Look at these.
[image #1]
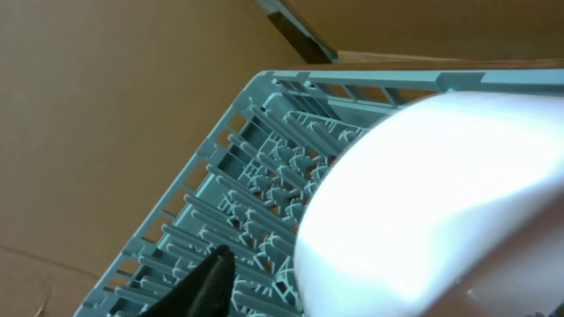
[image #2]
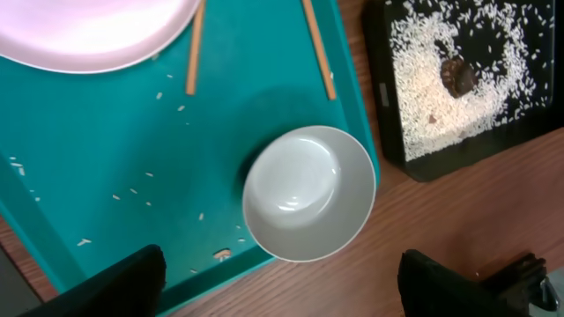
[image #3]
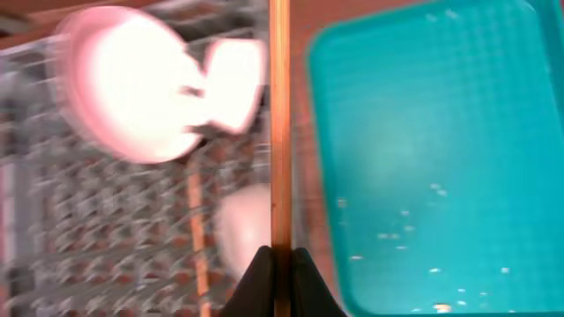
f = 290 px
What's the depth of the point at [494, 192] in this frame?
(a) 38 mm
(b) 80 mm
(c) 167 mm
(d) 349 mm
d
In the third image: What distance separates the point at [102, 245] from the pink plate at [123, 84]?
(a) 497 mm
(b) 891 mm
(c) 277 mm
c
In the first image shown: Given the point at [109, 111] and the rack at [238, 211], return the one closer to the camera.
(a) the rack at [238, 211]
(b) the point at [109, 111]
a
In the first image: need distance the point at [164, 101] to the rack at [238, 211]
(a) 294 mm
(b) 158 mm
a
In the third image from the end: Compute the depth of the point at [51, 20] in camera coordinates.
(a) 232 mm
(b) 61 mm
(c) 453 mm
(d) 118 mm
c
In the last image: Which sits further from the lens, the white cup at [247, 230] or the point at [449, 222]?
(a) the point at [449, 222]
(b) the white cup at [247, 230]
a
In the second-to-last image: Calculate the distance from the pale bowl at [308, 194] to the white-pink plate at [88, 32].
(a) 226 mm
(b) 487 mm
a
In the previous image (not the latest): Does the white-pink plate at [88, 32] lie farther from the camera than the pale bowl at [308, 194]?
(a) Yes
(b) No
b
